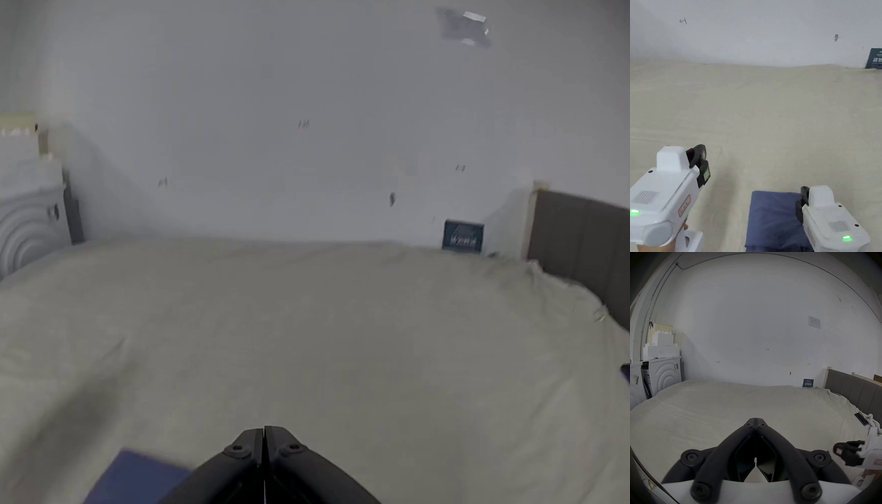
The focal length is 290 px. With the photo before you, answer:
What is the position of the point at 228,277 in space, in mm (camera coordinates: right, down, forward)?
(-206, 58, 658)

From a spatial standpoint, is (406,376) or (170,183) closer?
(406,376)

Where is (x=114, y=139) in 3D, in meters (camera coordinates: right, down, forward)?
(-0.952, -0.614, 1.134)

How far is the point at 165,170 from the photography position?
1.153 meters

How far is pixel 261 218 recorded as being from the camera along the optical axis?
1164 millimetres

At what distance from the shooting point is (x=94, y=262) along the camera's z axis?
77.8 cm

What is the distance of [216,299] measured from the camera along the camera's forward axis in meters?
0.538

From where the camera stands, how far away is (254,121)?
107.3cm

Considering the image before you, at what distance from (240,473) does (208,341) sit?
37.0cm

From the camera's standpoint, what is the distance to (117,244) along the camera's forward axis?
102.4 centimetres

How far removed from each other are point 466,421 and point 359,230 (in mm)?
911

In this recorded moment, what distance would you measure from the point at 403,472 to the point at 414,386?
0.423 feet

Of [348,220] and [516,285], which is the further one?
[348,220]

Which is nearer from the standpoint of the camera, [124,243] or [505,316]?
[505,316]

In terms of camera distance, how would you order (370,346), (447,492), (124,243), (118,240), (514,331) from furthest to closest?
(118,240) → (124,243) → (514,331) → (370,346) → (447,492)

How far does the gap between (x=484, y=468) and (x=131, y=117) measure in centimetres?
162.2

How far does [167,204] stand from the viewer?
1.192 metres

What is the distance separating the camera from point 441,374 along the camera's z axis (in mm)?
345

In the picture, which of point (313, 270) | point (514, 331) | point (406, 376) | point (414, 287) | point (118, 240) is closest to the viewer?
point (406, 376)

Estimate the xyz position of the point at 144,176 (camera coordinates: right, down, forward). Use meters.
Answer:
(-0.780, -0.390, 1.170)

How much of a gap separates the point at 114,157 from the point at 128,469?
1.456m

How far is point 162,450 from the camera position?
0.204 metres

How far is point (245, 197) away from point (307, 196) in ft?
0.829
